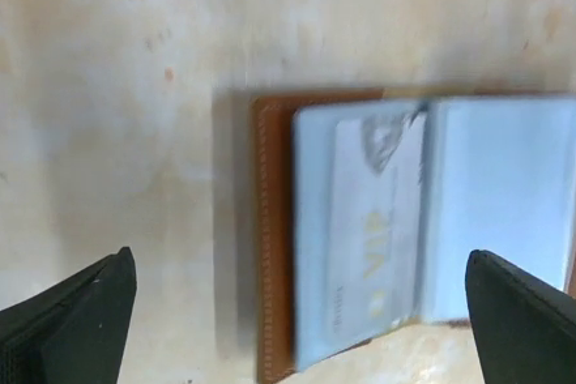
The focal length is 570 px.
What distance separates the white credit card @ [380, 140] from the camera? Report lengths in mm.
209mm
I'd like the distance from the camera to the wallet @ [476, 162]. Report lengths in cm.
21.8cm
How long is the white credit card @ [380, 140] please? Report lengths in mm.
89mm
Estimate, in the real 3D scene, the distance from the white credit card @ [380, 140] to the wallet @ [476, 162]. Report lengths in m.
0.040m
